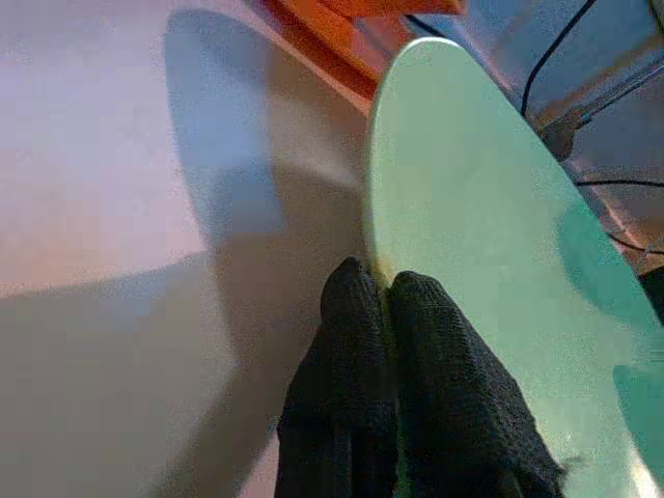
Query: In this image, is point [158, 300] over 170 millimetres away from the camera?
Result: No.
Query: Which one is closer to the lens, point [36, 80] or point [614, 276], in this image? Tell me briefly.
Result: Point [36, 80].
Query: Range to point [273, 53] (millimeters)? Tell me briefly.
Result: 180 millimetres or so.
Query: Estimate depth: point [188, 125]. Measure in millimeters. Answer in a sentence.
Result: That's 120 millimetres.
Query: What is the distance between the camera and point [39, 63] (millimeters)? Tell me briefly.
Result: Maybe 96 millimetres.
Query: Along the viewing direction, how far away is point [168, 282] (millimeters)? Answer in a sentence.
Result: It's 91 millimetres away.
